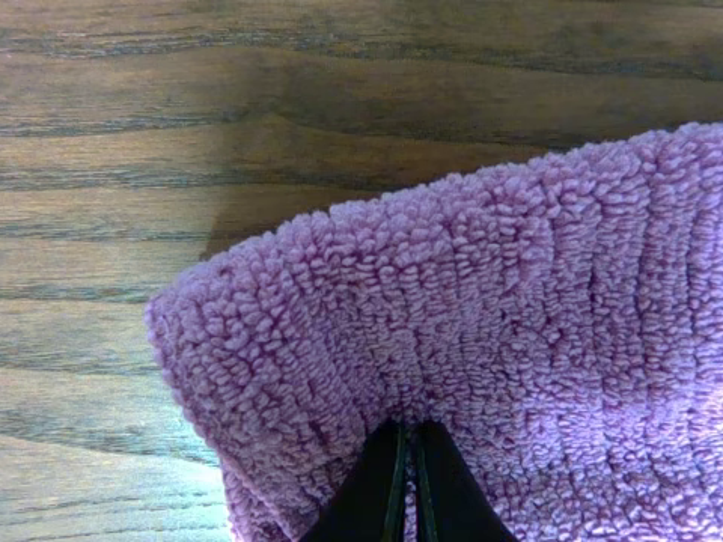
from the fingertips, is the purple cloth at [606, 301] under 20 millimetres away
No

